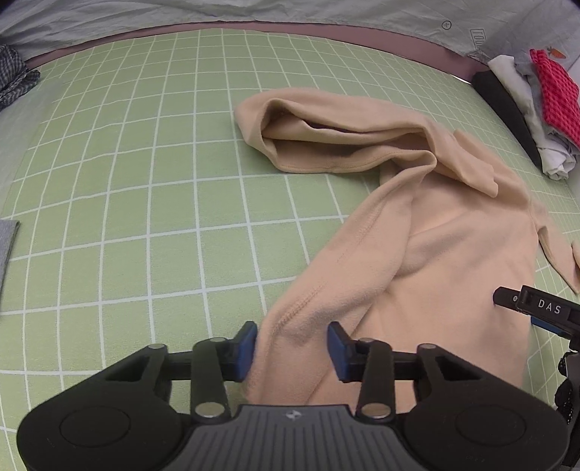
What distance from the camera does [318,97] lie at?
23.3 centimetres

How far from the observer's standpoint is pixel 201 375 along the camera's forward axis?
7.1 centimetres

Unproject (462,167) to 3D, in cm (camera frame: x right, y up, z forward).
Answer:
(18.3, 7.8, 25.5)

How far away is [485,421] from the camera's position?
1.66 inches

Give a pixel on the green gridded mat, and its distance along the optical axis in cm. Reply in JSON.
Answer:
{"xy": [142, 176], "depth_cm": 21.1}

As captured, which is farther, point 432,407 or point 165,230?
point 165,230

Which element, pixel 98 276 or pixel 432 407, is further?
pixel 98 276

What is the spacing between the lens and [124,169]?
8.30 inches

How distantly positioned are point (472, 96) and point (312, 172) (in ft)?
1.886

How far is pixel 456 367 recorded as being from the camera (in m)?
0.072

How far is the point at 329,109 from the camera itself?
9.07 inches

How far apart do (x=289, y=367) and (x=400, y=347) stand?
0.083 metres

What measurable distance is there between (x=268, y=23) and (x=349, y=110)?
1.081ft

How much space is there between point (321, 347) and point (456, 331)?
122mm

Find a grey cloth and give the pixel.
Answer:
[1,259]

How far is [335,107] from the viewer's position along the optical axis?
9.15 inches

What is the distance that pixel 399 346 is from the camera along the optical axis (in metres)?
0.173

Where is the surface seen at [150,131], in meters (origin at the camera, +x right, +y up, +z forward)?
(-0.134, 0.104, 0.237)

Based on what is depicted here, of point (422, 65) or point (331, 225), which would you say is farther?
point (422, 65)
